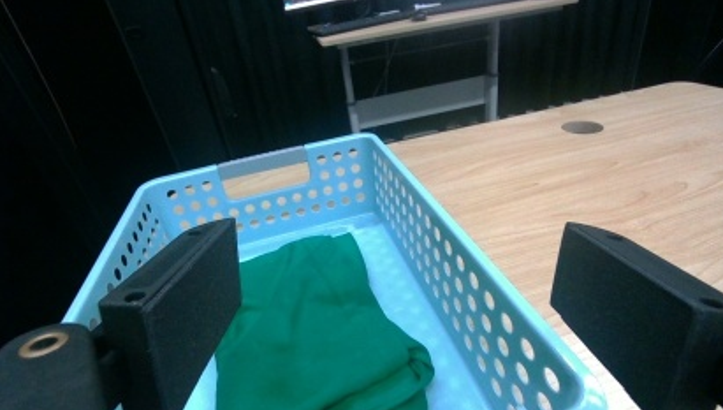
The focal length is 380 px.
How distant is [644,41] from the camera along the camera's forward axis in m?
1.34

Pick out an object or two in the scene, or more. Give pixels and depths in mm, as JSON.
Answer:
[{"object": "green cloth", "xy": [321, 340], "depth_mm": 199}, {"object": "basket", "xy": [444, 261], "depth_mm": 232}]

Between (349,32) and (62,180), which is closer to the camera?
(62,180)

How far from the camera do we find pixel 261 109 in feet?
6.83

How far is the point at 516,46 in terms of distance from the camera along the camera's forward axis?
2.14m

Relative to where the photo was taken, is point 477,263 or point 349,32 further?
point 349,32

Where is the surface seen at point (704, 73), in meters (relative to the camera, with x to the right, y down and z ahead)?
(1.084, -0.417, 1.209)

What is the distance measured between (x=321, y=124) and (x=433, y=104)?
0.64 m

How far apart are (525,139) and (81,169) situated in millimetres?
1176

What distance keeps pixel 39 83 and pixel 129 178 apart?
0.36 m

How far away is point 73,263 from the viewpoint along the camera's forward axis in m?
1.10

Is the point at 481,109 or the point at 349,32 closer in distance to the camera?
the point at 349,32

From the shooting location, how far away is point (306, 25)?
193.4cm

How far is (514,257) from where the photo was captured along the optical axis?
0.31m

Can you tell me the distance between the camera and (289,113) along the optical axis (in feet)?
6.99

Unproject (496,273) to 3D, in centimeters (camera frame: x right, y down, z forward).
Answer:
(6.3, 3.2, 17.9)

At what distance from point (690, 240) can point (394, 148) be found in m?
0.34

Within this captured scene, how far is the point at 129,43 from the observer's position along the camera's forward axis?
118.0 centimetres
